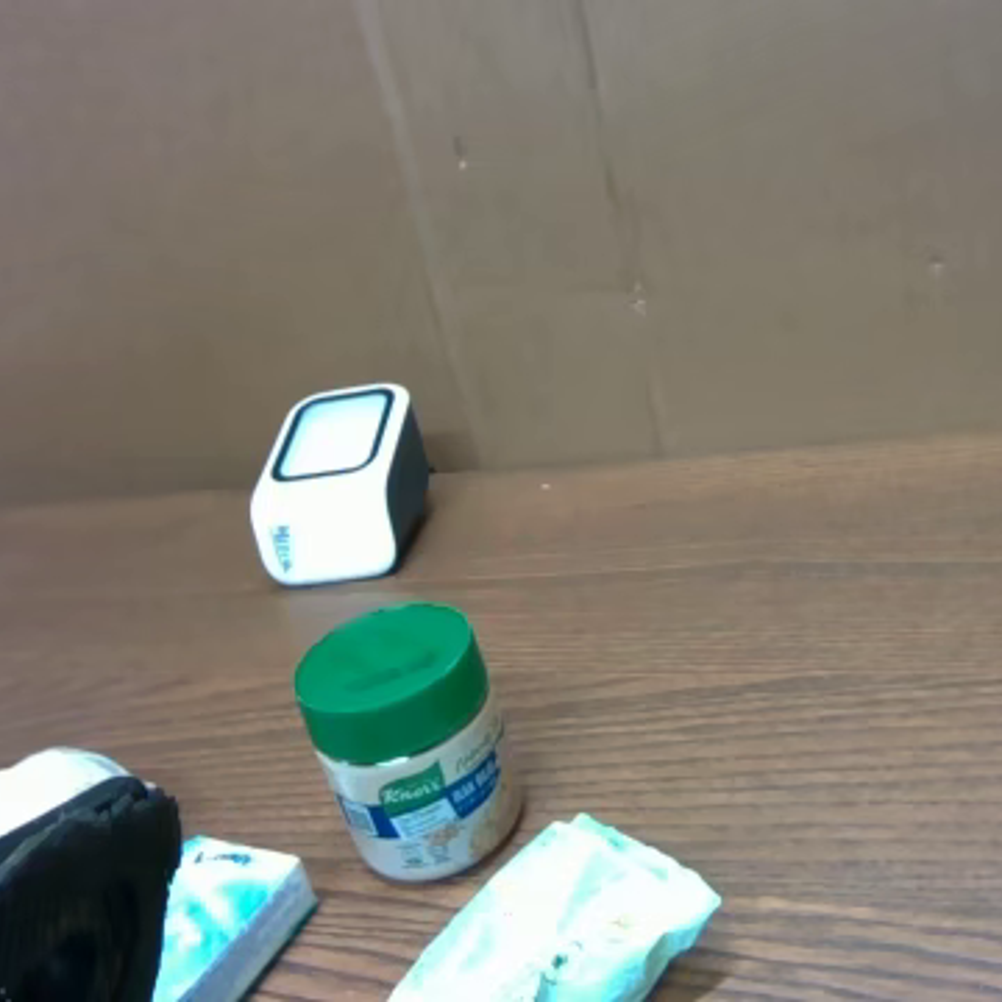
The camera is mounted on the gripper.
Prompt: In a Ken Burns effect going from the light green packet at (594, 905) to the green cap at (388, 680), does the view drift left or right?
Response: left

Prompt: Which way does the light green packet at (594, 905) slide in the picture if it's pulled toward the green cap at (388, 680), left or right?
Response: left

